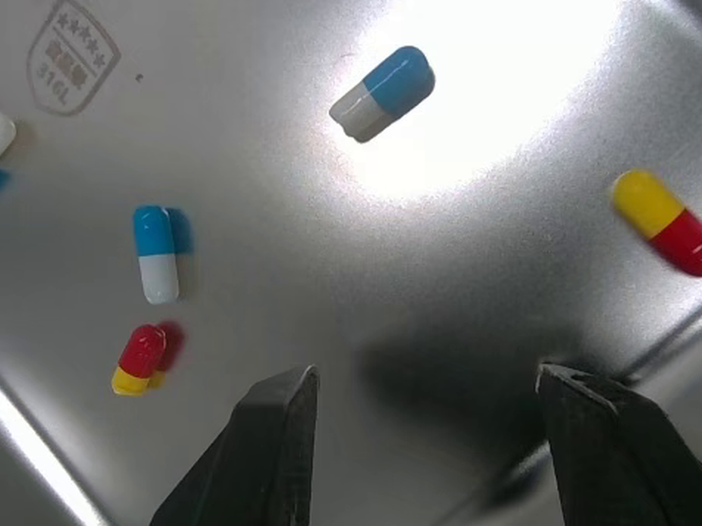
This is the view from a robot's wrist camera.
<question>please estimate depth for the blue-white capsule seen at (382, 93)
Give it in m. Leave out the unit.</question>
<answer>0.101</answer>
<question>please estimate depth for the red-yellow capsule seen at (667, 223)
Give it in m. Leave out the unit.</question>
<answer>0.091</answer>
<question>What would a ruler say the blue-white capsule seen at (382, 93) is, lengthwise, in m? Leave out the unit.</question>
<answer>0.019</answer>
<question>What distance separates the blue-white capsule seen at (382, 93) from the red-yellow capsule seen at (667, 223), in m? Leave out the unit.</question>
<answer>0.052</answer>
